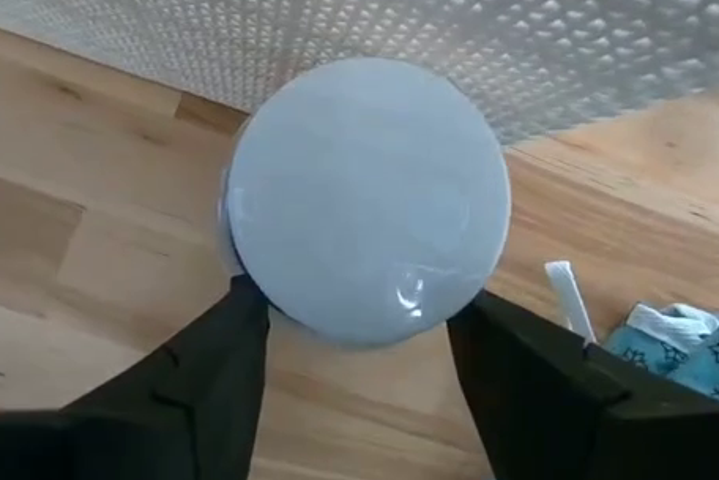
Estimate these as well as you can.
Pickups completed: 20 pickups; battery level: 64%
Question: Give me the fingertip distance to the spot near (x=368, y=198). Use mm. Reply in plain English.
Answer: The separation between the fingertips and the spot near (x=368, y=198) measures 27 millimetres.

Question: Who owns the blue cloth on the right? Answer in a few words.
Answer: Can't tell from the photo.

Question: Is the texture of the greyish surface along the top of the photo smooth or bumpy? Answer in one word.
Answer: Bumpy

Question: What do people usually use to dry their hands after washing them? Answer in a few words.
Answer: A towel

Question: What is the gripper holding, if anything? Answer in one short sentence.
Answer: It is holding a round object with a flat, pale grey top.

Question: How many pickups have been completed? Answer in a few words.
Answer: 20 pickups

